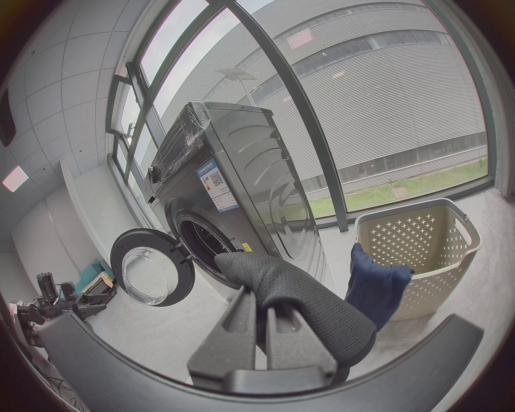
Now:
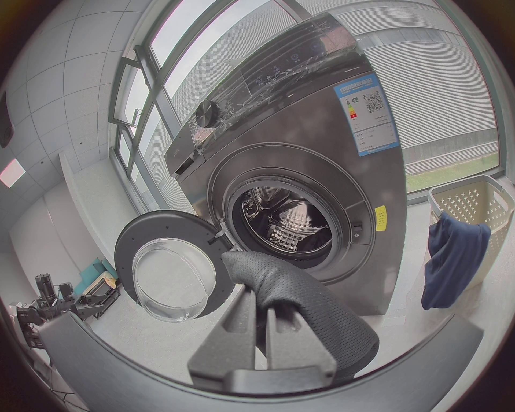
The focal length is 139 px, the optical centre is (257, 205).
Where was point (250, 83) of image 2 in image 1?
[164, 163]
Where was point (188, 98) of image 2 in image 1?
[173, 118]
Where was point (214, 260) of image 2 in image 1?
[176, 264]
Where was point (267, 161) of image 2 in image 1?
[185, 207]
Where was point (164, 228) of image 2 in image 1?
[141, 240]
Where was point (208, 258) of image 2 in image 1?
[171, 263]
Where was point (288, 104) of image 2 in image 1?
[181, 179]
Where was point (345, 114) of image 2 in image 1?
[205, 187]
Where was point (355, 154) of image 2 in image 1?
[217, 211]
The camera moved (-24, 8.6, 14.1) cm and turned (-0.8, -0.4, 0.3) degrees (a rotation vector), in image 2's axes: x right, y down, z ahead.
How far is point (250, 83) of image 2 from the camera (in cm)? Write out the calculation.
Same point in image 1: (164, 163)
Lens distortion: too large to triangulate
Depth ≈ 18.6 cm
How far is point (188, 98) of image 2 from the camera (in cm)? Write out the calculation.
Same point in image 1: (173, 118)
Lens distortion: too large to triangulate
Depth ≈ 107.5 cm
